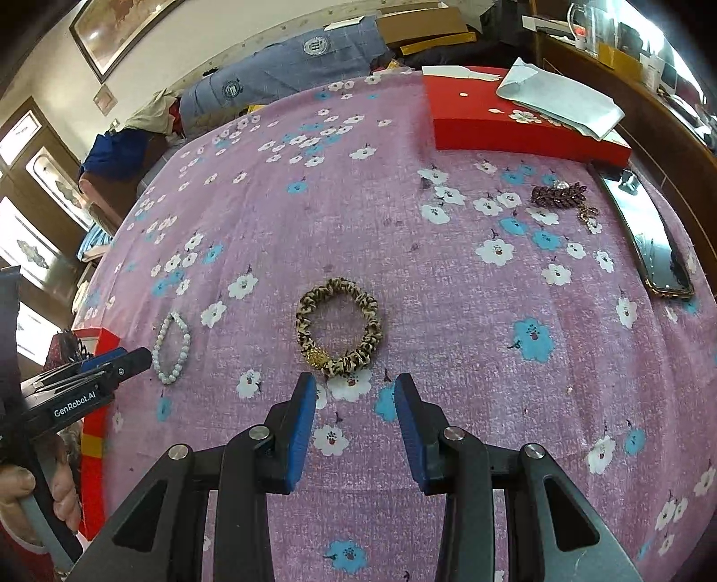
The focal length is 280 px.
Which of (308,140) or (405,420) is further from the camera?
(308,140)

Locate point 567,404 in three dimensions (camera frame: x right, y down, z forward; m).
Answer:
(0.118, 0.053, 0.112)

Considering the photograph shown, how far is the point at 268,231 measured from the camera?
0.765 feet

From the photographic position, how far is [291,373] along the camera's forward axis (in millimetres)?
166

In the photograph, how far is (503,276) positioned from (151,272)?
36.4 cm

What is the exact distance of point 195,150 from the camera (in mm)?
444

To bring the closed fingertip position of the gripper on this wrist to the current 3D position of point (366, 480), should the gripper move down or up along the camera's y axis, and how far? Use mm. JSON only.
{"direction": "down", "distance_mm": 55}

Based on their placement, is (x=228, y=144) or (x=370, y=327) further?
(x=228, y=144)

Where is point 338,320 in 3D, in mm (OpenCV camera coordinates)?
(-10, 8, 174)

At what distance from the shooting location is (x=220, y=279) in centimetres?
22.3

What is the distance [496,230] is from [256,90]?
1617 millimetres

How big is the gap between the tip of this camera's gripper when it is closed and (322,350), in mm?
40

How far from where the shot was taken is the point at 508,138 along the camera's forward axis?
0.20 meters

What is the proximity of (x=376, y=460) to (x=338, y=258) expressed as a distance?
0.14 metres

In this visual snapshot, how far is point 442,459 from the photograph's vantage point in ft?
0.22

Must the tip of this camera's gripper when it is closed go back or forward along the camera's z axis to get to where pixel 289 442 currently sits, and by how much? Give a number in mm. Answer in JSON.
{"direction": "back", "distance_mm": 56}

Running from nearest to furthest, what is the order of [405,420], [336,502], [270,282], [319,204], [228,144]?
1. [405,420]
2. [336,502]
3. [270,282]
4. [319,204]
5. [228,144]

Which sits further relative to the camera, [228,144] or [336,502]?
[228,144]

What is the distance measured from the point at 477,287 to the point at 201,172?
0.44 meters

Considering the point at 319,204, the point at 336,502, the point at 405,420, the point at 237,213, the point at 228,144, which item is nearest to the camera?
the point at 405,420

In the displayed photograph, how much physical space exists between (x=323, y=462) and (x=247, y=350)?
92mm

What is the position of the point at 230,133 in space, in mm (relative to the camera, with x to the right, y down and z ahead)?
(-239, -338, 412)

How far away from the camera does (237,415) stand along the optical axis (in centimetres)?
16.2

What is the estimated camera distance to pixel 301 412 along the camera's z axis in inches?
3.49

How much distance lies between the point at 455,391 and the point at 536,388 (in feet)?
0.16

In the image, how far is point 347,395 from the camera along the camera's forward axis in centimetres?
15.0

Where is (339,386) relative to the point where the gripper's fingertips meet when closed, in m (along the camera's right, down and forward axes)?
(-0.009, 0.008, 0.025)
